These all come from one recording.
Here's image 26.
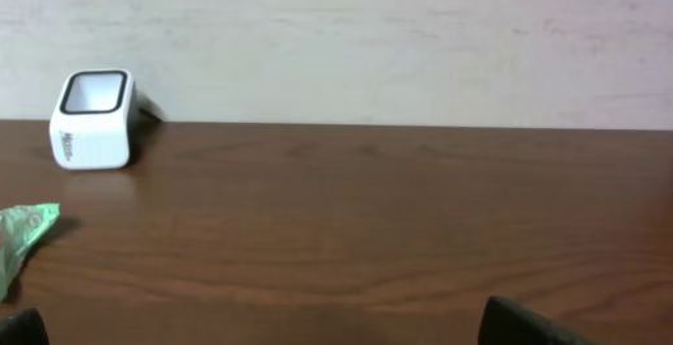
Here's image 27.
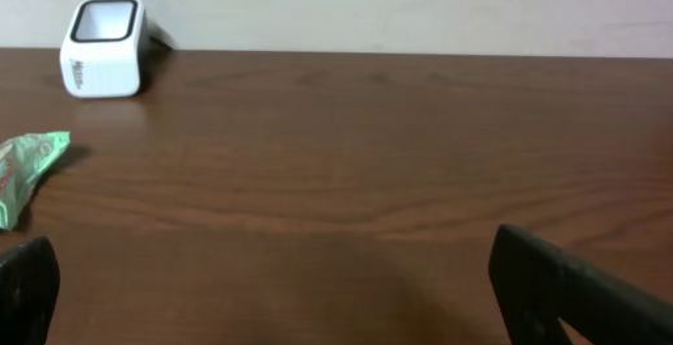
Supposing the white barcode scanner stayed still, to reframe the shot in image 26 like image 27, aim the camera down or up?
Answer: down
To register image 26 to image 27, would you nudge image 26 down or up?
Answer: up
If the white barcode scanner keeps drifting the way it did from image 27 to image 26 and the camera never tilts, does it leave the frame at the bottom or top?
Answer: bottom
